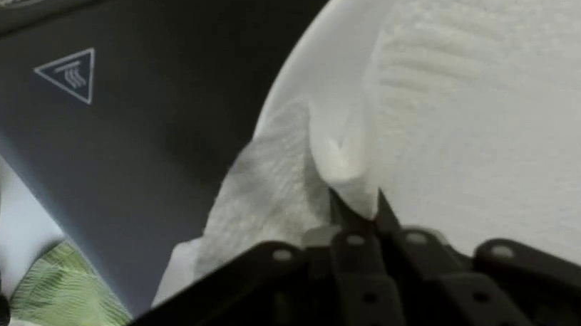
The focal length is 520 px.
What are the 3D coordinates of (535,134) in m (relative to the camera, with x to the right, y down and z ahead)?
(0.072, -0.008, 0.160)

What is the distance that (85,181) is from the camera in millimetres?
157

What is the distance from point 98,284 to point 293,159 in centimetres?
36.8

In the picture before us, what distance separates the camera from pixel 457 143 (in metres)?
0.16

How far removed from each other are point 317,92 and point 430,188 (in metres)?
0.05

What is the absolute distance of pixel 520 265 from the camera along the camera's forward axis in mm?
118

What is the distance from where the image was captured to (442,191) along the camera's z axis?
6.54 inches

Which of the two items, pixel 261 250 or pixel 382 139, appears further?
pixel 382 139

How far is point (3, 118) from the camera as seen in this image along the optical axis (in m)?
0.14

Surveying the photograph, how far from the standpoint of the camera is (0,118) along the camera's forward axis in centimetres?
13.8

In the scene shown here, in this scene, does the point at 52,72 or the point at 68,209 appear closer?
the point at 52,72

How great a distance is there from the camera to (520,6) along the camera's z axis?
141mm

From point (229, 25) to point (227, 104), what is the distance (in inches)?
0.94

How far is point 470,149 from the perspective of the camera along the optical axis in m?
0.16

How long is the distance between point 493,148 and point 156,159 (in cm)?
10.2

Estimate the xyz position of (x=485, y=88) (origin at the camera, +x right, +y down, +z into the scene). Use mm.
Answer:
(55, -21, 152)

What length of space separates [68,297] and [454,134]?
432 mm

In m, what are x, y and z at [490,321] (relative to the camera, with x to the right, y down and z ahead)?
(0.034, 0.028, 0.093)

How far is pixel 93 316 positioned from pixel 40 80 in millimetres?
418

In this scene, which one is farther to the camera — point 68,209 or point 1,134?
point 68,209

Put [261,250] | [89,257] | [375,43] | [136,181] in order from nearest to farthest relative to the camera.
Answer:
[261,250]
[375,43]
[136,181]
[89,257]

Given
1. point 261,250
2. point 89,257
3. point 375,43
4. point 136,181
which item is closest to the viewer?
point 261,250

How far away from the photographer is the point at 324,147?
5.98 inches
